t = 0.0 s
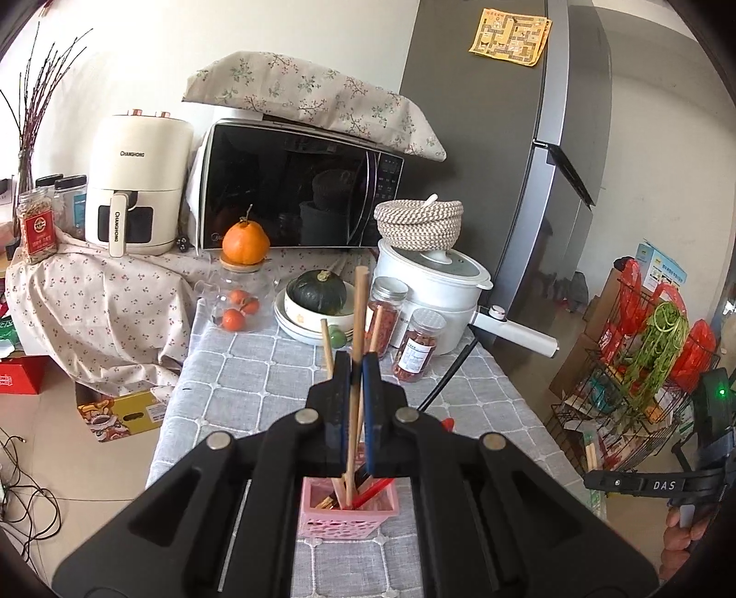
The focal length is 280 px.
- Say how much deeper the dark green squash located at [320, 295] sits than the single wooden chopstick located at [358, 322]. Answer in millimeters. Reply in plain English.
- 355 mm, approximately.
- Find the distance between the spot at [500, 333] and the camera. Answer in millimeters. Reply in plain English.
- About 509 mm.
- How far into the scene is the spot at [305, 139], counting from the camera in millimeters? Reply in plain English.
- 485 mm from the camera.
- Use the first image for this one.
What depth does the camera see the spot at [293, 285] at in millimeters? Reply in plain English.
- Estimated at 513 mm.
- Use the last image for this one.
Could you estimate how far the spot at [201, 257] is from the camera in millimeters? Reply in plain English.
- The spot at [201, 257] sits about 519 mm away.
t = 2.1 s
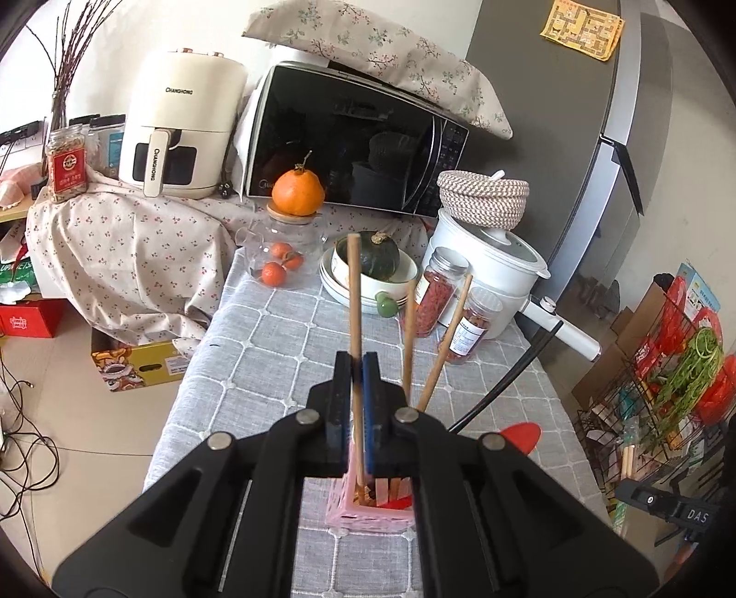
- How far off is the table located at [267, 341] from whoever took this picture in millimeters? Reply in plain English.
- It's roughly 360 mm from the lens.
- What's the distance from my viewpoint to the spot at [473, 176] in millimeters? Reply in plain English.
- Close to 431 mm.
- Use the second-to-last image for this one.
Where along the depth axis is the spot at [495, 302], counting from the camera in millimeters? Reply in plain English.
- Its depth is about 651 mm.
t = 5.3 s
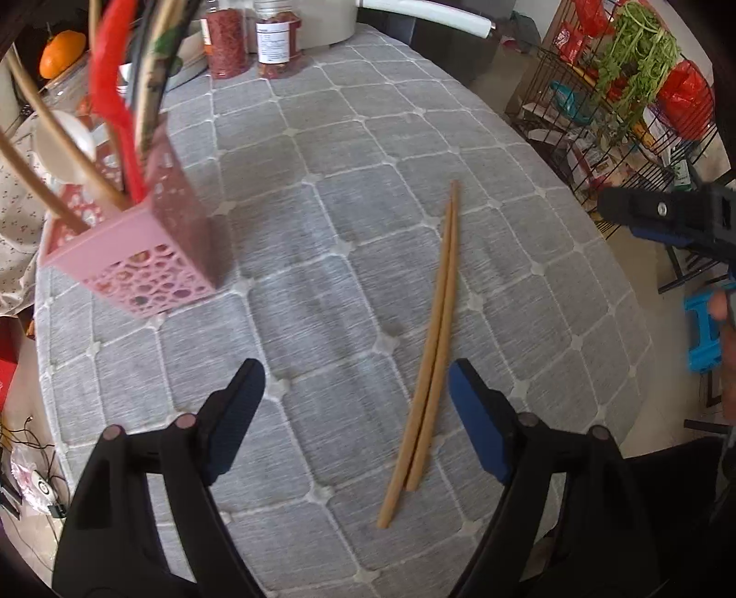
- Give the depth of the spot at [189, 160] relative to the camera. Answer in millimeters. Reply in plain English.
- It's about 212 mm away.
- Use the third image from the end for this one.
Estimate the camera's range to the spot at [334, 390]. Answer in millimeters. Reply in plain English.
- Estimated at 92 mm.
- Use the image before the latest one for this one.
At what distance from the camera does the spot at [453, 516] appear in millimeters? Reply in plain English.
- Somewhere near 42 mm.
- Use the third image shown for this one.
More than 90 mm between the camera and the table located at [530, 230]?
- yes
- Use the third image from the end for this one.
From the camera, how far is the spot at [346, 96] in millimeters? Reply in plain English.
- Somewhere near 462 mm.
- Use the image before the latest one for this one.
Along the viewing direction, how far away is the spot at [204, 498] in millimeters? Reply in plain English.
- Roughly 45 mm from the viewpoint.
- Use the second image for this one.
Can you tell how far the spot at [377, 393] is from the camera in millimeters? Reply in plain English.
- It's 90 mm away.
